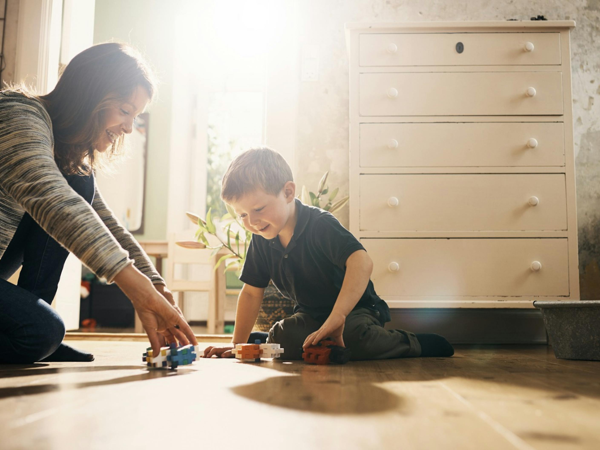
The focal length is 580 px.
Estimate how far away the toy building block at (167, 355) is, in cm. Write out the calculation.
Endpoints: (142, 356), (199, 356)
True size ≈ 11.1 cm
Size in pixels = 199 − 142 = 57 px
Distance = focal length × true size ÷ size in pixels = 580 × 11.1 ÷ 57 = 112.9 cm
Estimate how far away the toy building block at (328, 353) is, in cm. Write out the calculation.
Endpoints: (302, 353), (348, 353)
True size ≈ 10.3 cm
Size in pixels = 348 − 302 = 46 px
Distance = focal length × true size ÷ size in pixels = 580 × 10.3 ÷ 46 = 129.9 cm
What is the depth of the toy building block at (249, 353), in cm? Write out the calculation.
Endpoints: (233, 350), (261, 352)
True size ≈ 6.5 cm
Size in pixels = √((261 − 233)² + (352 − 350)²) = 28 px
Distance = focal length × true size ÷ size in pixels = 580 × 6.5 ÷ 28 = 134.6 cm
